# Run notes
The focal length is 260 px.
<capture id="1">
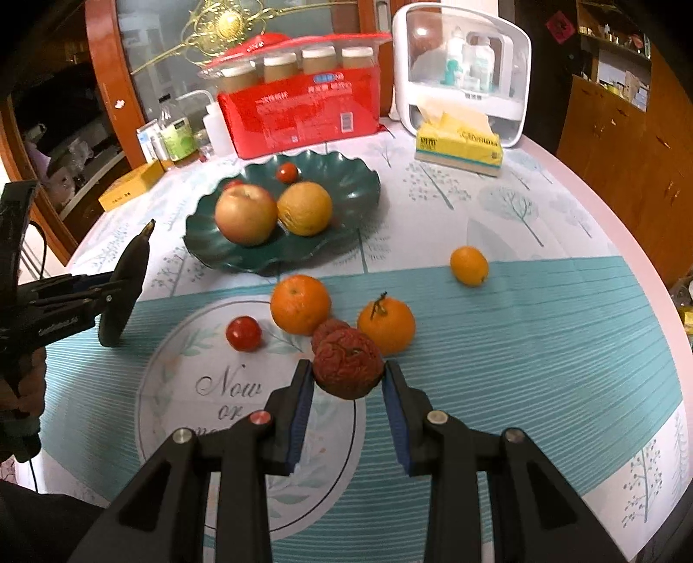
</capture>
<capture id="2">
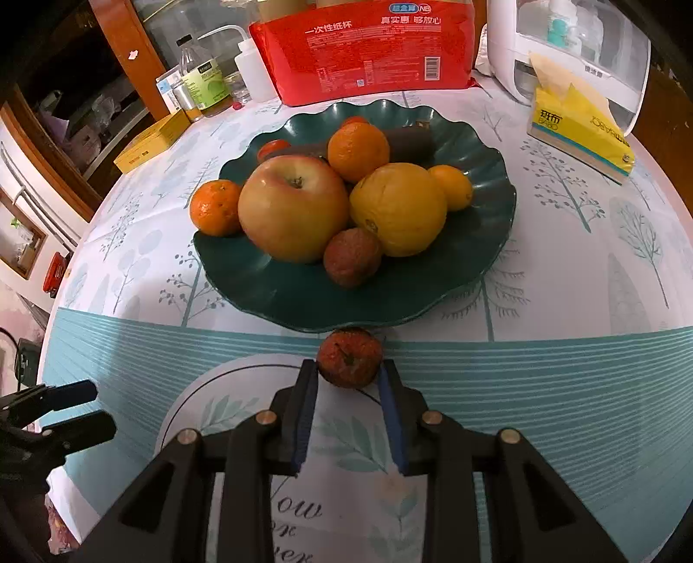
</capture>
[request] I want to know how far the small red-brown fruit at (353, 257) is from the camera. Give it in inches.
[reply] 5.1 inches
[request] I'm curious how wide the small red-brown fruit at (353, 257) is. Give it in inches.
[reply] 1.3 inches
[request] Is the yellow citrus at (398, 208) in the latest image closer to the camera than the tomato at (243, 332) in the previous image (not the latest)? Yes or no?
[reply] Yes
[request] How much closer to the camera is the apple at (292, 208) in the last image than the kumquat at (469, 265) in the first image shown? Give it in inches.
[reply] 3.0 inches
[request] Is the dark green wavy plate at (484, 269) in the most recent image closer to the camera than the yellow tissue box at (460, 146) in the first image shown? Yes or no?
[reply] Yes
